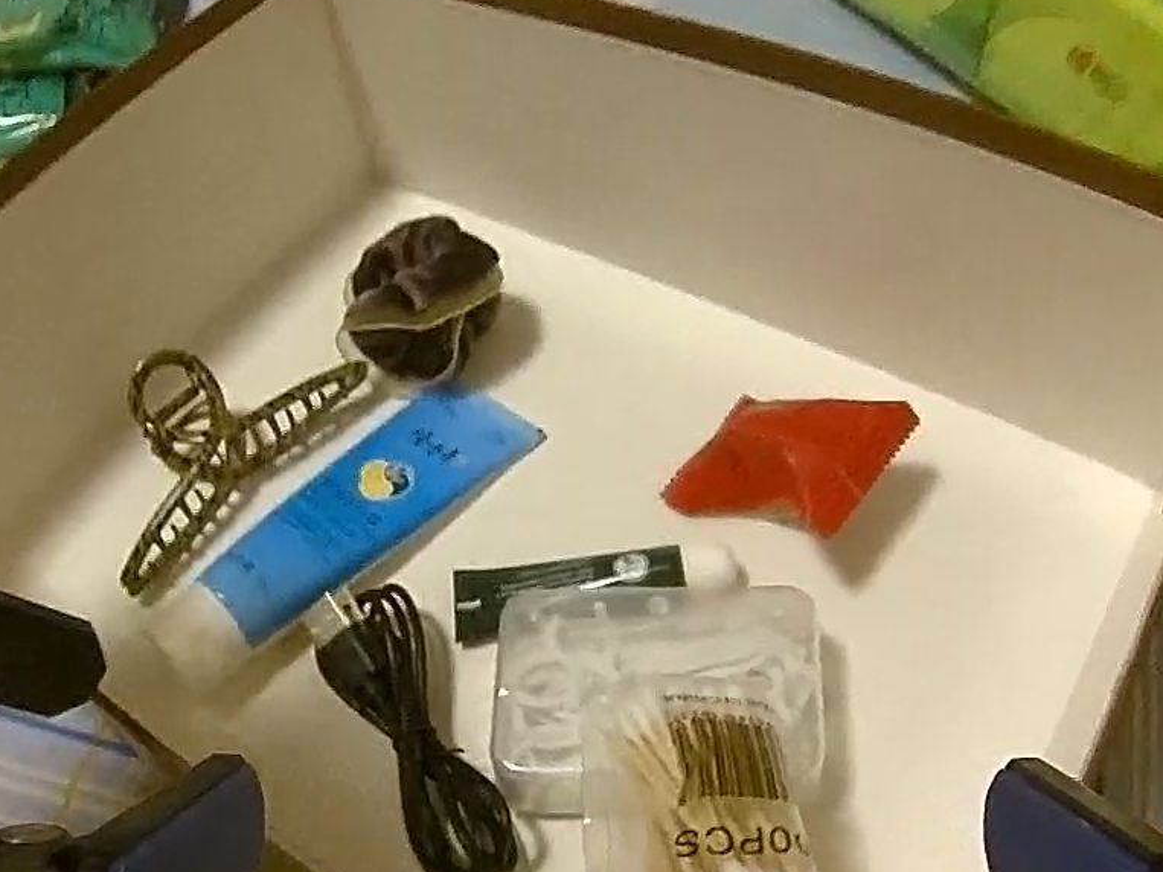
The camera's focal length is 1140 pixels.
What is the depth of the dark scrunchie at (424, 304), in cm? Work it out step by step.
Physical size ≈ 5.6 cm
Edges: (382, 371), (461, 226)
Size in pixels = √((461 - 382)² + (371 - 226)²) = 165 px
Distance = focal length × physical size / size in pixels = 1140 × 5.6 / 165 = 38.7 cm
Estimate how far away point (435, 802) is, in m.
0.289
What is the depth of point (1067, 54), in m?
0.395
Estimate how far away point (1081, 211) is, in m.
0.279
